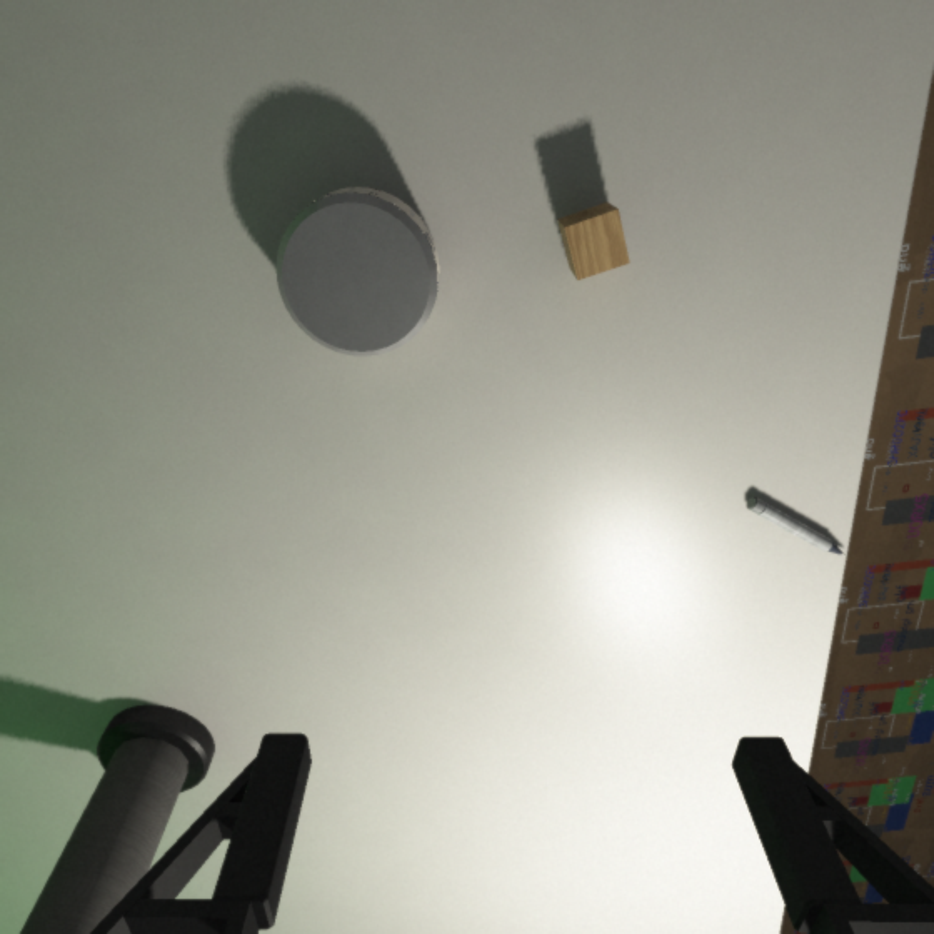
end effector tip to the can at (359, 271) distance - 28 cm.
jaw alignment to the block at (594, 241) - 6 cm right, 3 cm up.
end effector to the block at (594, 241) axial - 28 cm.
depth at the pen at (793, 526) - 45 cm.
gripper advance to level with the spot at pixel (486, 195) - 31 cm.
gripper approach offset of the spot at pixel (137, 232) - 31 cm.
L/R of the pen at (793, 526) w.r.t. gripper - Right.
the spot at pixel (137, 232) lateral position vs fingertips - 19 cm left.
